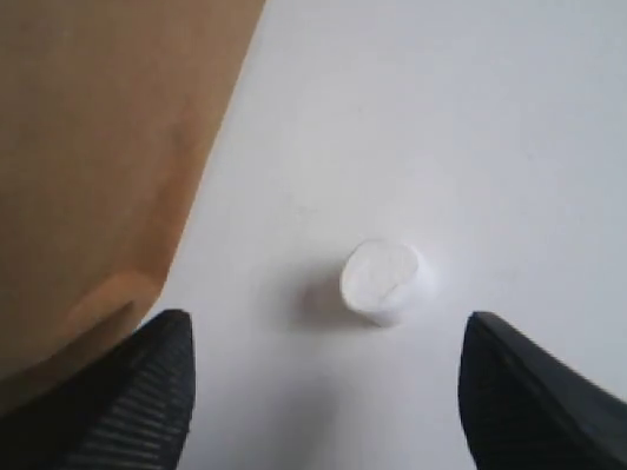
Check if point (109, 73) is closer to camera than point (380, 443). Yes
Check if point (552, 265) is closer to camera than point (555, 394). No
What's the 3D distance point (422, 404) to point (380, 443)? About 1.6 cm, straight-line.
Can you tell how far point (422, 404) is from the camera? Roughly 16.2 cm from the viewpoint.
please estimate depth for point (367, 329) Somewhere near 17.1 cm.
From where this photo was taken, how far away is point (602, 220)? Roughly 16.0 cm.
